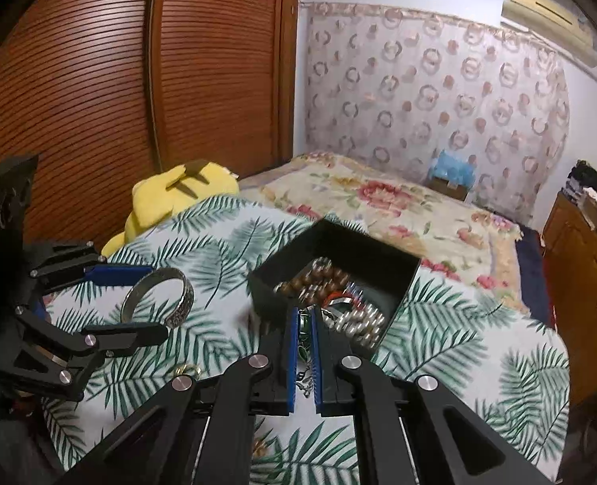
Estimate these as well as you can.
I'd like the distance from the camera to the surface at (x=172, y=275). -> Approximately 16.4 centimetres.
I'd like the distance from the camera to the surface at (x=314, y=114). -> Approximately 209.9 centimetres.
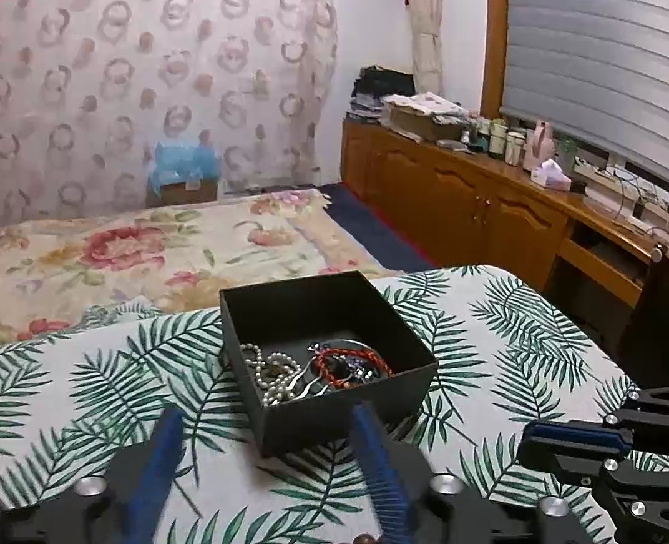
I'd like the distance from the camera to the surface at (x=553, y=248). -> Approximately 125.3 centimetres.
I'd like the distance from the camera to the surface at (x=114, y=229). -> Approximately 114.2 centimetres.
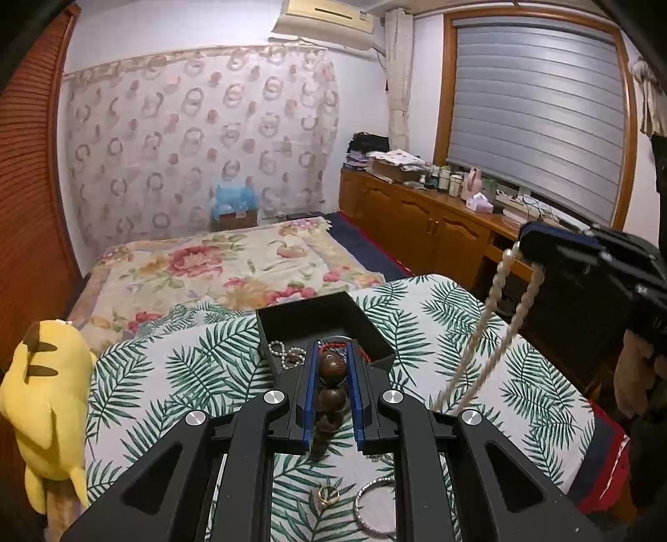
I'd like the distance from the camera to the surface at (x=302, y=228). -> Approximately 142.9 centimetres.
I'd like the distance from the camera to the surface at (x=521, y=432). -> Approximately 22.3 centimetres.
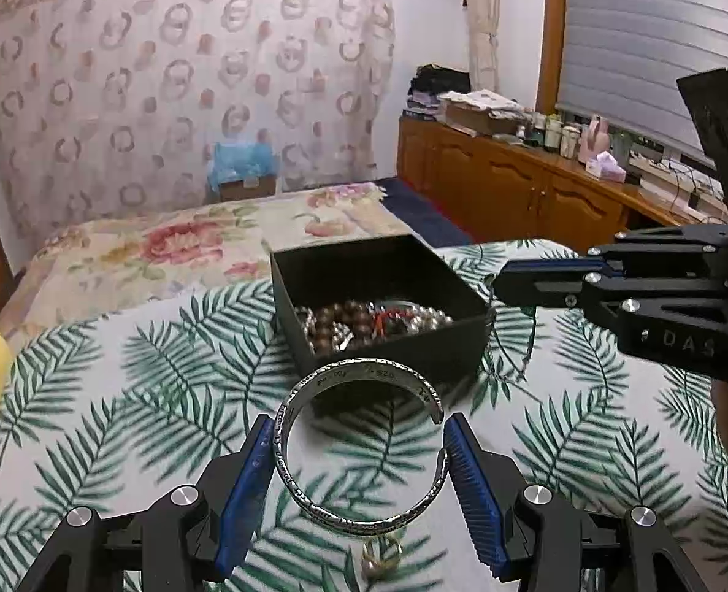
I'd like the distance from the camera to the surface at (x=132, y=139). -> Approximately 158.8 centimetres.
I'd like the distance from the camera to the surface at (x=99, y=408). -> Approximately 21.7 centimetres.
